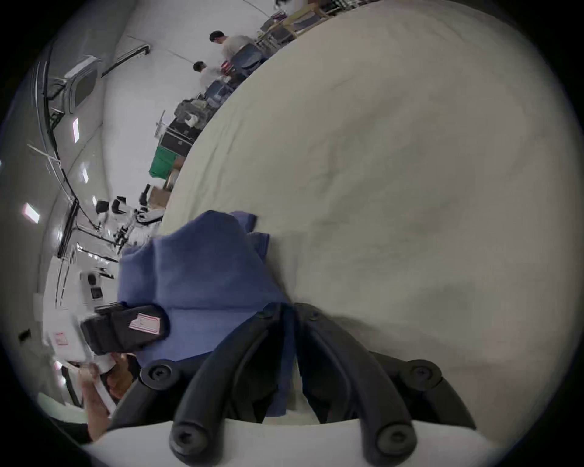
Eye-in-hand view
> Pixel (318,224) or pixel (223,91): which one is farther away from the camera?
pixel (223,91)
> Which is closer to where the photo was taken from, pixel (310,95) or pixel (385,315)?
pixel (385,315)
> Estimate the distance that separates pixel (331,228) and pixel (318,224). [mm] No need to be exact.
10 millimeters
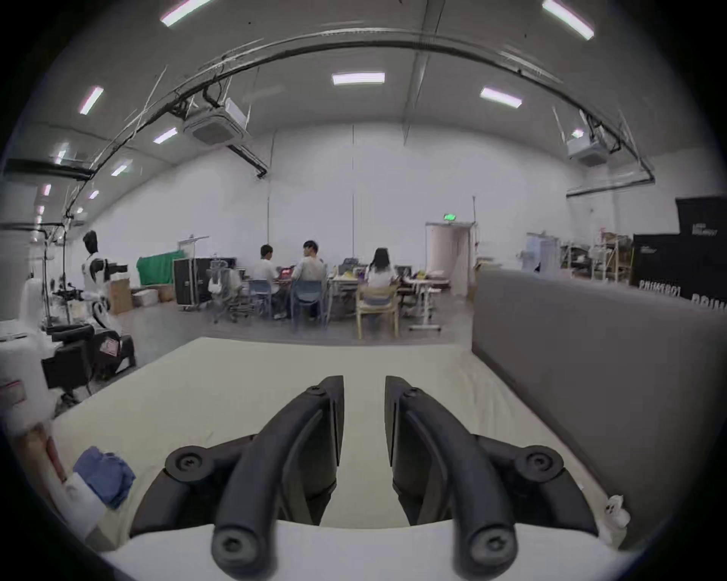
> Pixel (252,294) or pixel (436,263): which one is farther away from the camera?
pixel (436,263)
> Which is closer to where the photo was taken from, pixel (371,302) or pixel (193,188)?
pixel (371,302)
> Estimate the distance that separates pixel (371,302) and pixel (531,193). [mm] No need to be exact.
7137 millimeters
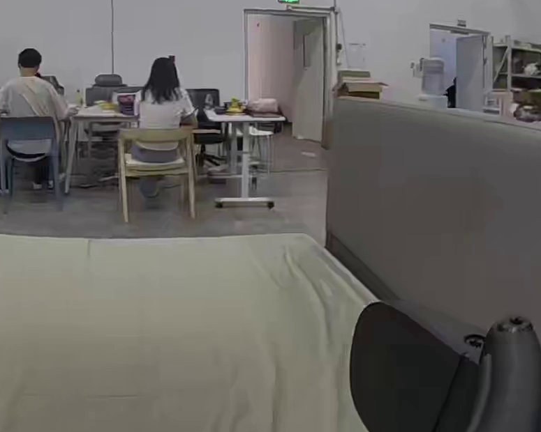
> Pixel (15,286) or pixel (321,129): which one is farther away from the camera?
pixel (321,129)
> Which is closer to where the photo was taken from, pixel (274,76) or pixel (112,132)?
pixel (112,132)
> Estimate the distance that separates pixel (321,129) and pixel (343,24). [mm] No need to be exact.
1821 millimeters
